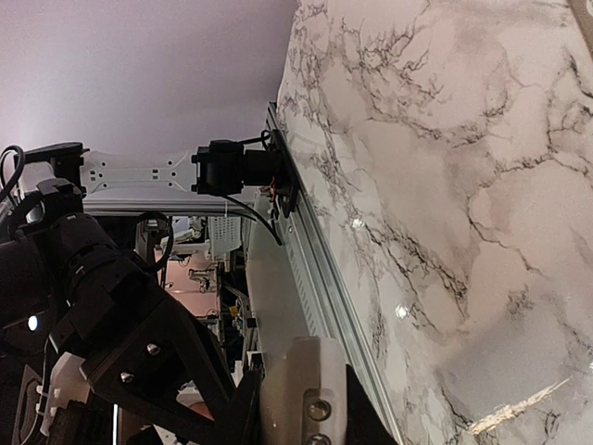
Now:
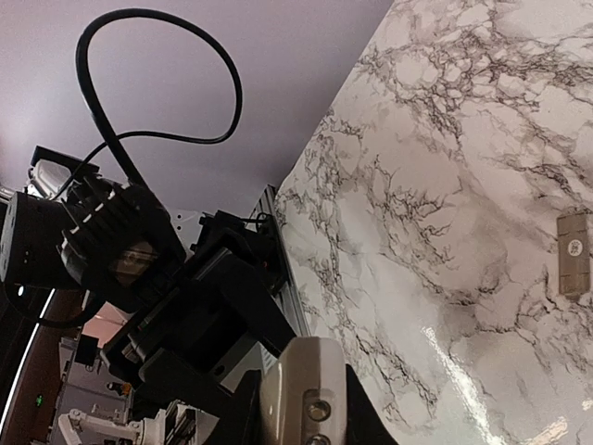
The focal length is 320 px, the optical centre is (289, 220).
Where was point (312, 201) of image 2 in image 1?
[302, 97]
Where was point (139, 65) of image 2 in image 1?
[97, 37]
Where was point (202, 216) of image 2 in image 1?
[194, 154]
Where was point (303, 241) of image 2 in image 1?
[303, 142]
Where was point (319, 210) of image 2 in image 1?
[309, 103]
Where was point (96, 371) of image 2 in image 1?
hidden
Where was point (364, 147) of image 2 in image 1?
[330, 19]
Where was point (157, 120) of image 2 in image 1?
[135, 80]
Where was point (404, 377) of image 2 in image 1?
[423, 265]
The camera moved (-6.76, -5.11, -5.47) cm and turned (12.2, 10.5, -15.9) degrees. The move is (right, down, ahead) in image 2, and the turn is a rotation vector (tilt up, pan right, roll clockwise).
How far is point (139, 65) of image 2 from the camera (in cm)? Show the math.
Match in image 1: (97, 37)
Lens distortion: too large to triangulate
Depth by eye ≈ 55.4 cm
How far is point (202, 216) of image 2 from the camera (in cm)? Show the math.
Match in image 1: (194, 154)
Lens distortion: small
Corrected for the turn = (194, 154) rotated by (-12.2, -10.5, 15.9) degrees = (144, 188)
Shift in x = 144 − 202 = -58 px
Pixels from centre = 144 − 289 = -145 px
Depth = (focal length × move right − pixels from centre × move ahead) ÷ shift = (320 × (-6.76) − (-145) × (-5.47)) ÷ (-58) = (-2163.2 − 793.15) ÷ (-58) = -2956.35 ÷ (-58) = 51.0 cm
